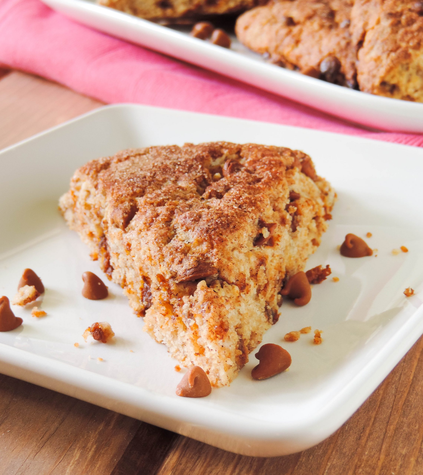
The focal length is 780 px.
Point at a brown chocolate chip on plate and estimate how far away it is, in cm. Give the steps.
Pixel: (271, 361)
Edges: (252, 377), (285, 349)
Size in pixels = sqrt((285 - 252)^2 + (377 - 349)^2) = 43 px
Actual size ≈ 1.1 cm
Distance from the camera = focal length * actual size / size in pixels = 780 * 1.1 / 43 = 20.0 cm
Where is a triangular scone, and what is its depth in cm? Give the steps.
Pixel: (202, 239)
Edges: (59, 203), (303, 267)
Size in pixels = sqrt((303 - 59)^2 + (267 - 203)^2) = 252 px
Actual size ≈ 7.2 cm
Distance from the camera = focal length * actual size / size in pixels = 780 * 7.2 / 252 = 22.3 cm
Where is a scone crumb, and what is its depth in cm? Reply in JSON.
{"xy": [99, 332], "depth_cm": 21.5}
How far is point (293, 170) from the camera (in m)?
0.236
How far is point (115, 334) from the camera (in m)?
0.220
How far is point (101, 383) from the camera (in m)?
0.183
